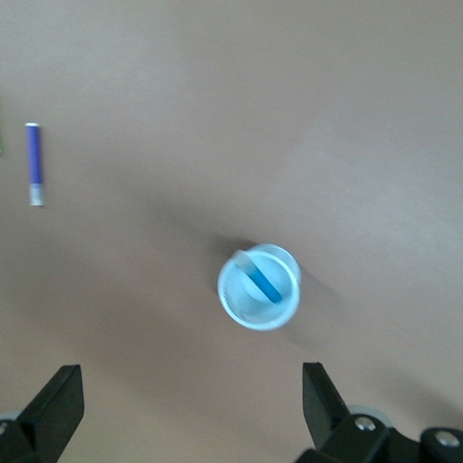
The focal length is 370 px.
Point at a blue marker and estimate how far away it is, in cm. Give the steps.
Position in the image: (34, 147)
Edge pixels: (32, 122), (37, 205)
Size in the image = √((37 - 32)² + (205 - 122)²) = 83 px
True size ≈ 13.2 cm
Depth = focal length × true size / size in the image = 370 × 13.2 / 83 = 58.8 cm
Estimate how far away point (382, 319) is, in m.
0.48
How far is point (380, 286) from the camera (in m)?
0.48
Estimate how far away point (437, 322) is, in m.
0.46
